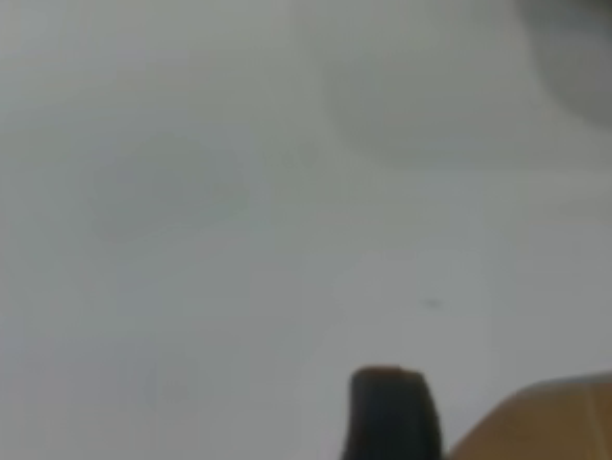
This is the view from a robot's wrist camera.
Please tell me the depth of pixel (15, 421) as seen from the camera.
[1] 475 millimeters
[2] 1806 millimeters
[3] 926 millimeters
1
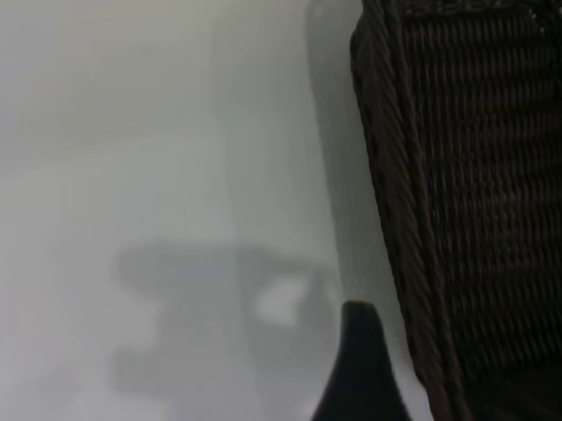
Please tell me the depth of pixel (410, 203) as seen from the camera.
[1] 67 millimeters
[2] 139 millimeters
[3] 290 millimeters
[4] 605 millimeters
3
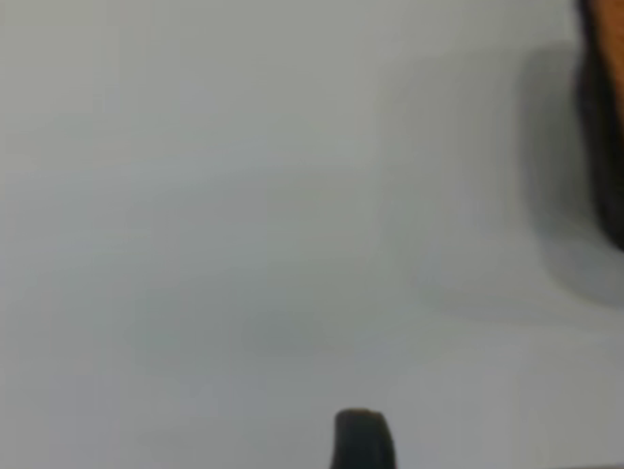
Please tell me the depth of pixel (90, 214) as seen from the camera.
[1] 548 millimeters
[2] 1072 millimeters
1
